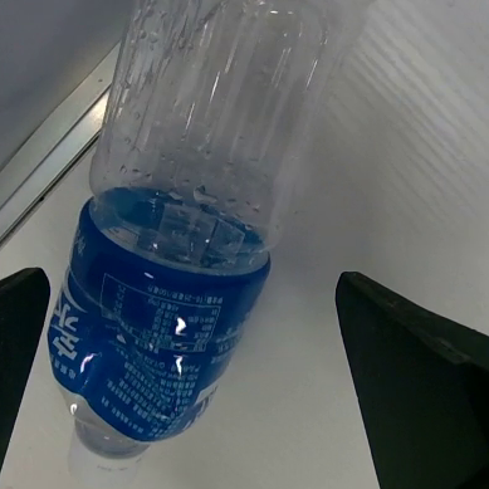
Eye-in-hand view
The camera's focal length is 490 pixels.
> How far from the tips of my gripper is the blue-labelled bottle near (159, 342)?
Estimated at 0.021 m.
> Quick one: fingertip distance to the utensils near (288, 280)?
I don't see any utensils in this image.
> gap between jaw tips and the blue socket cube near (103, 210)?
I can't tell, because I don't see any blue socket cube.
